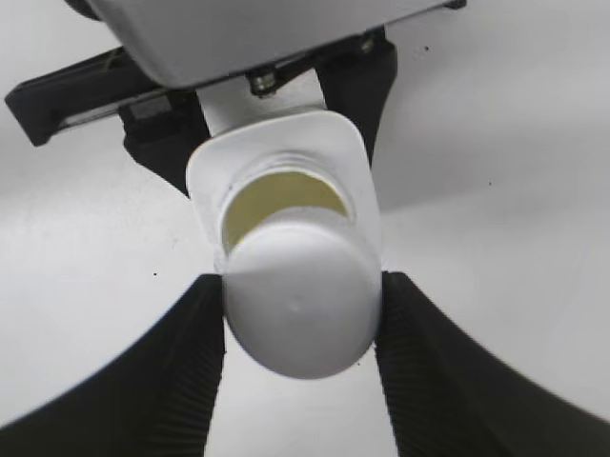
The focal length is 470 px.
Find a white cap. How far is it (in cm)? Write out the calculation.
Position in the image: (301, 280)
Edges: (225, 293), (380, 293)
Apparent size = 380 - 225 = 155 px
True size ≈ 3.5 cm
Depth = focal length × true size / apparent size = 470 × 3.5 / 155 = 10.6 cm
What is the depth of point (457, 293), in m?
0.245
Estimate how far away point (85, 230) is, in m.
0.244
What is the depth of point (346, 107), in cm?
15.6
